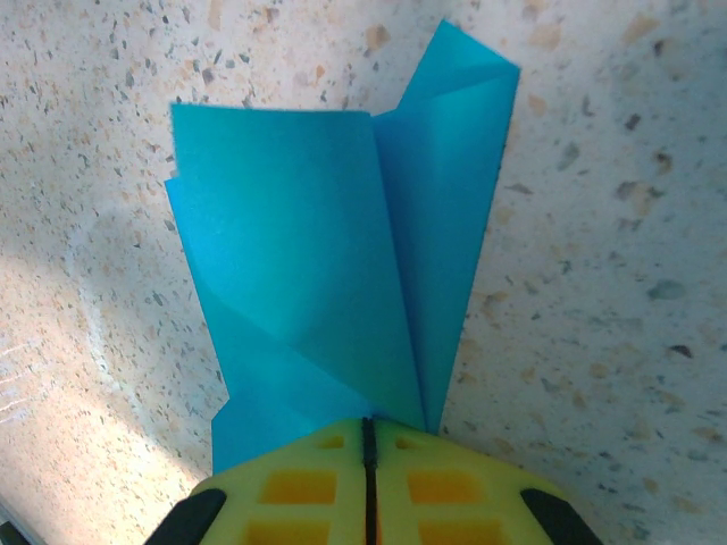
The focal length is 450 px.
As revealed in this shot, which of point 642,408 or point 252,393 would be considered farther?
point 252,393

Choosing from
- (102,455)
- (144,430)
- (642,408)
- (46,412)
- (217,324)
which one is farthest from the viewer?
(46,412)

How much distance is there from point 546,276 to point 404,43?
0.04 m

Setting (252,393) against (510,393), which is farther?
(252,393)

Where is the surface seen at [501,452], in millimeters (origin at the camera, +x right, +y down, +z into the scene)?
(24, 30, 76)

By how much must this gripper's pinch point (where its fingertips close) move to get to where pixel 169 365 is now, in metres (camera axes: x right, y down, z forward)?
(-0.062, -0.007, 0.044)

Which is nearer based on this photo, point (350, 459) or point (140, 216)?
point (350, 459)

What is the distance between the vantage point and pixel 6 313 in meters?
0.22

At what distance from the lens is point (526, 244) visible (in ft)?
0.21

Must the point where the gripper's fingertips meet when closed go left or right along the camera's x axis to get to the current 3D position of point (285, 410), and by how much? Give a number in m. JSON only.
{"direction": "left", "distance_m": 0.020}

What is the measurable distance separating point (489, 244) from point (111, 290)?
0.418ft

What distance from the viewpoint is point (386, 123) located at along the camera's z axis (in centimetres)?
6.8

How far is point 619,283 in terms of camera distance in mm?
58

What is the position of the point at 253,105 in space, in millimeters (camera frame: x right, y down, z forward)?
(-21, -33, 84)

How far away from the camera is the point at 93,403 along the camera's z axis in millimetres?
189

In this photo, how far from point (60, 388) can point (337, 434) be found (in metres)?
0.19

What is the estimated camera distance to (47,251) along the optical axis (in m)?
0.17

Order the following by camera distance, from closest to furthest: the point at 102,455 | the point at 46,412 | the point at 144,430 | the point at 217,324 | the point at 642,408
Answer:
the point at 642,408 < the point at 217,324 < the point at 144,430 < the point at 102,455 < the point at 46,412

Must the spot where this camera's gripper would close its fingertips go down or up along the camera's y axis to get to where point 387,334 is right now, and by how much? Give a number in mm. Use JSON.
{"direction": "up", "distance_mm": 24}

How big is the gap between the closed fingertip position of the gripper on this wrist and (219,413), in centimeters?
5.4

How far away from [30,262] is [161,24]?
13.8cm

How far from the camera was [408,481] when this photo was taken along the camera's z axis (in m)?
0.07

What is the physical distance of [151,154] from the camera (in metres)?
0.11

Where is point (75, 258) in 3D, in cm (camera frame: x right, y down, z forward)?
(-10.0, -0.7, 15.3)

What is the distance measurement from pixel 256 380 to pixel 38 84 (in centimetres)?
11.0

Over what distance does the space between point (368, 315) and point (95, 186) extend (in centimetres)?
9.9

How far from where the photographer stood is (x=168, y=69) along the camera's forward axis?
0.10 m
